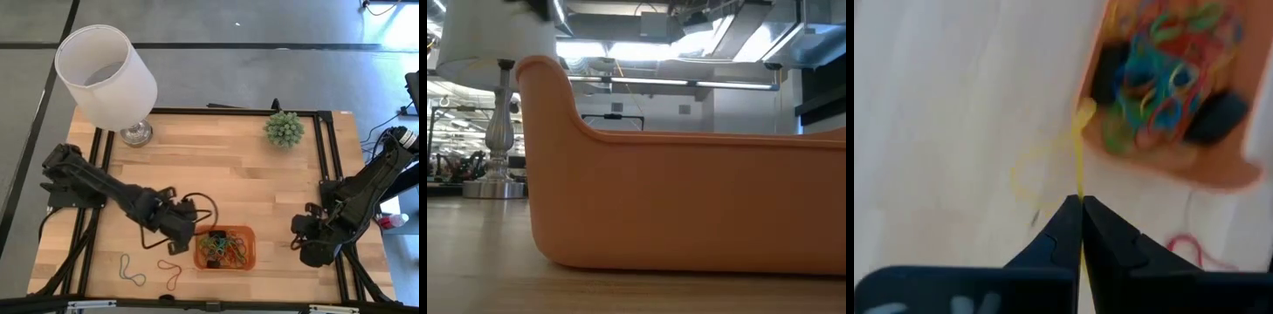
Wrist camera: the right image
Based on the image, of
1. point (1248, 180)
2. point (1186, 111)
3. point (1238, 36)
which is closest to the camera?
point (1248, 180)

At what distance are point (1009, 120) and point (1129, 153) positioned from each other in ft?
0.398

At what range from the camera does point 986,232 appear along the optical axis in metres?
0.271

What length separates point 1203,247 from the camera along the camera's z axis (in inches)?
10.97

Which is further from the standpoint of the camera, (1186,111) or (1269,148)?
(1269,148)

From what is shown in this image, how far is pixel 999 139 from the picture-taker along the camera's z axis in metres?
0.275

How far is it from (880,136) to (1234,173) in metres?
0.317

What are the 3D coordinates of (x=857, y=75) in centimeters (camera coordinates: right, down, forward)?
(-21.0, -8.3, 27.2)

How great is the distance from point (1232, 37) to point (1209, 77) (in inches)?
1.88

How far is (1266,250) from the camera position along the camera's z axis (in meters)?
0.281

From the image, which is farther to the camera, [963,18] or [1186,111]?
[963,18]

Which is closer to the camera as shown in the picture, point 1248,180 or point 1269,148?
point 1248,180

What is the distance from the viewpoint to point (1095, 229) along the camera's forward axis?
0.262 feet

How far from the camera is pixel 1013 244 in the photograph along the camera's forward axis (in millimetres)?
271

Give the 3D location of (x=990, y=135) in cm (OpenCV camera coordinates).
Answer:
(-7.2, -2.1, 27.5)

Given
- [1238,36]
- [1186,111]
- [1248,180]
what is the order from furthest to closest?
[1238,36] > [1186,111] > [1248,180]

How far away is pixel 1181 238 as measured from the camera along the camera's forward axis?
0.278 meters

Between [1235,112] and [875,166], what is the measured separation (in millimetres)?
332

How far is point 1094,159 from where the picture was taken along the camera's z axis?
10.95 inches

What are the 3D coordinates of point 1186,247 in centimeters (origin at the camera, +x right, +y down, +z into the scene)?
(11.8, 8.7, 27.8)

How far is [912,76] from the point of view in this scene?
0.275 m

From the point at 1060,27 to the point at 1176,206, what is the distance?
8.28 inches

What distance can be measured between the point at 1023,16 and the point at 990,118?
4.24 inches
